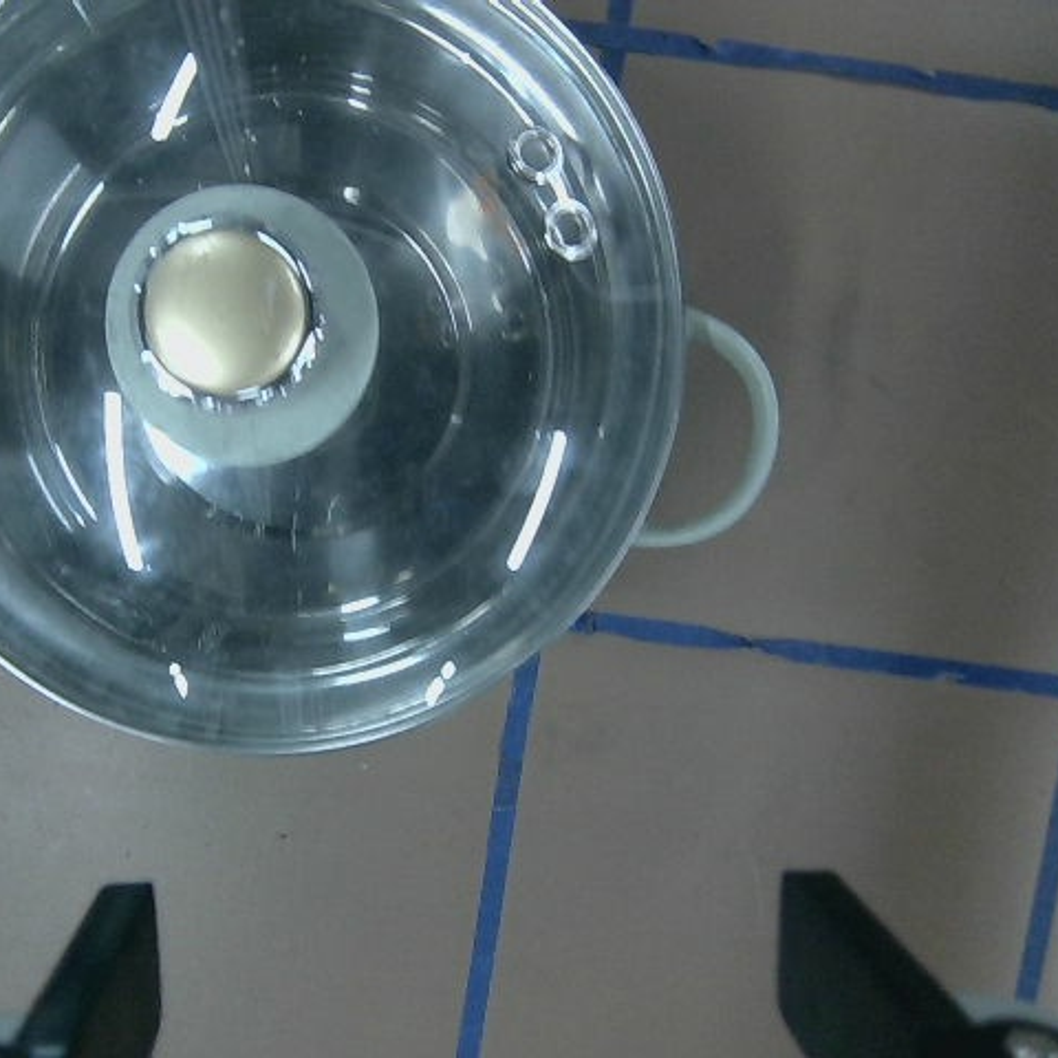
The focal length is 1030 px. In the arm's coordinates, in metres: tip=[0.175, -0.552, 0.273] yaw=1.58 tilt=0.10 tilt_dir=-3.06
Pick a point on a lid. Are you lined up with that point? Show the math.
Lid: at (261, 318)
Where the gripper would land: (432, 719)
Offset right in the picture ≈ -0.038 m
Offset up in the picture ≈ 0.106 m
Picture right, in the arm's axes = (cos(yaw), sin(yaw)) = (cos(1.58), sin(1.58)) = (-0.009, 1.000)
Picture up, in the arm's axes = (-sin(yaw), cos(yaw)) = (-1.000, -0.009)
Move = offset right × picture right + offset up × picture up = -0.038 × (-0.009, 1.000) + 0.106 × (-1.000, -0.009) = (-0.106, -0.039) m
New position = tip + move = (0.175, -0.552) + (-0.106, -0.039) = (0.069, -0.591) m
Length of the move = √((-0.106)² + (-0.039)²) = 0.113 m
Lined up (within 0.02 m)? 0.113 ≥ 0.02, so no
